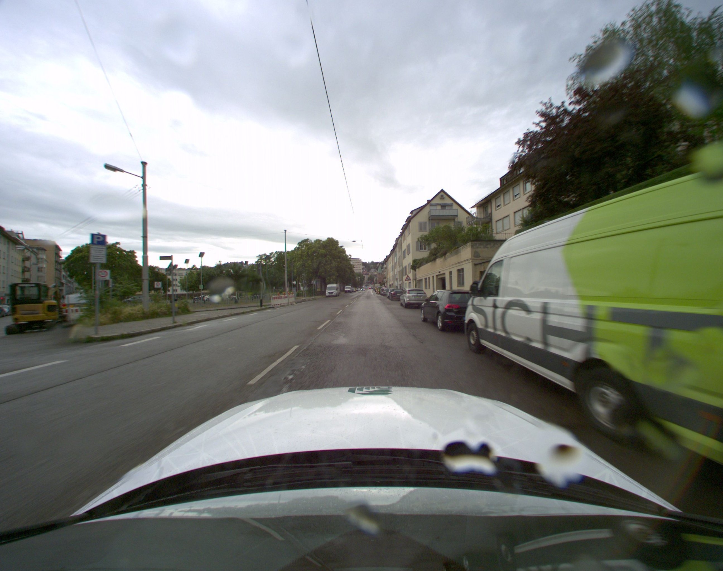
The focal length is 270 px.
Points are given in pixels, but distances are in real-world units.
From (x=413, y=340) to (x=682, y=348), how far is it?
18.6ft

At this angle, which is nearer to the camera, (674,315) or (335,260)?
(674,315)

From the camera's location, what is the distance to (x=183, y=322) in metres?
12.7

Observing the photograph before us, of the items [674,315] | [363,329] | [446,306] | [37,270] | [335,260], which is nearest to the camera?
[674,315]

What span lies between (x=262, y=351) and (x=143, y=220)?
1633cm

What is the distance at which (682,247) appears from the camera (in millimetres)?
2175

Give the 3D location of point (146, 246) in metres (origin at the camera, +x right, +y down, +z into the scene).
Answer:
(-13.88, -2.30, 17.06)

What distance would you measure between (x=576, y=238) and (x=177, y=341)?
10.3 meters

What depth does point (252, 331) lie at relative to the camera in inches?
389

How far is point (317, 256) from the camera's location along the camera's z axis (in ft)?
181

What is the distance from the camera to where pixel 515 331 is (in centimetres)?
447

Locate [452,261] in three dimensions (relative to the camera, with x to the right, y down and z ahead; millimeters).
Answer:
(7454, -1895, 23596)

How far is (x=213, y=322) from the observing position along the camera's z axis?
13.6m

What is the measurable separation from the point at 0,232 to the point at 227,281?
44829 mm

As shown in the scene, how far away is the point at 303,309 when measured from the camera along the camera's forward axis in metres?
20.5

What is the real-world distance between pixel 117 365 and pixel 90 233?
7.08 meters

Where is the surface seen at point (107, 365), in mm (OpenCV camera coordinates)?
(-5505, 1721, 5752)

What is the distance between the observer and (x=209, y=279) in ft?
132

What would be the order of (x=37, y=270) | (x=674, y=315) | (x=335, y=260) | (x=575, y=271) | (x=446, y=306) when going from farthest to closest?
(x=37, y=270)
(x=335, y=260)
(x=446, y=306)
(x=575, y=271)
(x=674, y=315)

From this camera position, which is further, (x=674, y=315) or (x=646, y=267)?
(x=646, y=267)

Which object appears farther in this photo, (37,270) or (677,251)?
(37,270)

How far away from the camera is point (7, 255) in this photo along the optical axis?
177 ft

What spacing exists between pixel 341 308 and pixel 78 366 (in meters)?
14.6
